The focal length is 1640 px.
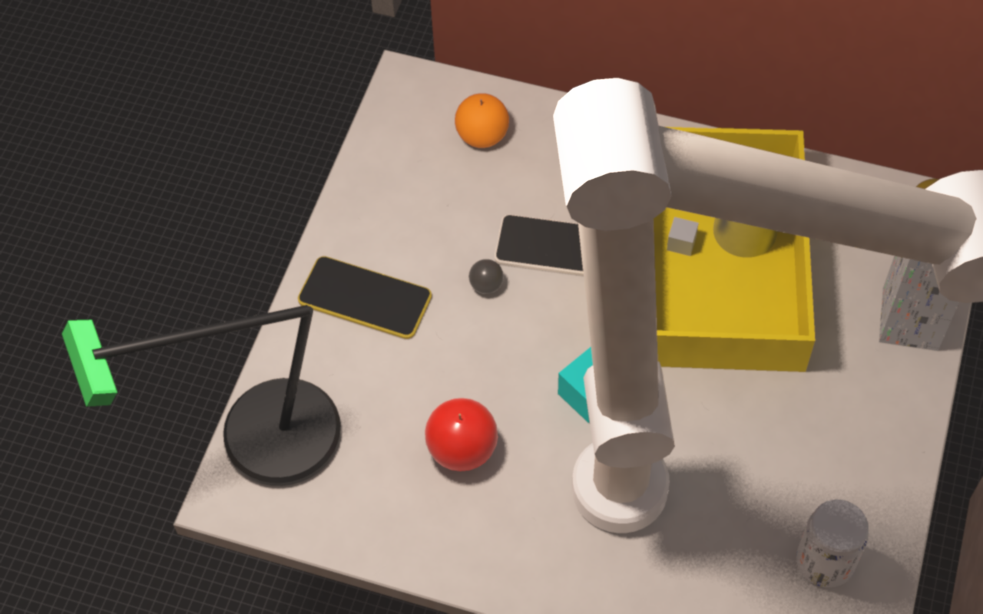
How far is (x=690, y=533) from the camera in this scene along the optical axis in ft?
6.01

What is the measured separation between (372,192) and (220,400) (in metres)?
0.93

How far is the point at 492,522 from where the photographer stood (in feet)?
6.05

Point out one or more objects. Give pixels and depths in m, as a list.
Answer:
- cube (682, 236): 1.997 m

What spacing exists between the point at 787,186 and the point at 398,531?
0.70m

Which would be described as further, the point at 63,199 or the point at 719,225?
the point at 63,199

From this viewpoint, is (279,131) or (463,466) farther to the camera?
(279,131)

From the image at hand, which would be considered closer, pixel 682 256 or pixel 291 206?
pixel 682 256

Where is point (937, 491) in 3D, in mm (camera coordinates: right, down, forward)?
(758, 314, 2780)

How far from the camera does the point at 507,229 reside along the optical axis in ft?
6.69

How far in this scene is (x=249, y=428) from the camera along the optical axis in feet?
6.20

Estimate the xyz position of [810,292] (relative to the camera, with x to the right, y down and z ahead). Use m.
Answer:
(0.372, -0.017, 1.905)

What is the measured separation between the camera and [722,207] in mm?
1333

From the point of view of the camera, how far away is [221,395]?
290.1 centimetres

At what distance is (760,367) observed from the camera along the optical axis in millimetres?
1930

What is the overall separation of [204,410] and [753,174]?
1738mm

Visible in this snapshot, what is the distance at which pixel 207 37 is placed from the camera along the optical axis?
10.918ft

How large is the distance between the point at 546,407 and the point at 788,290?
33.5cm
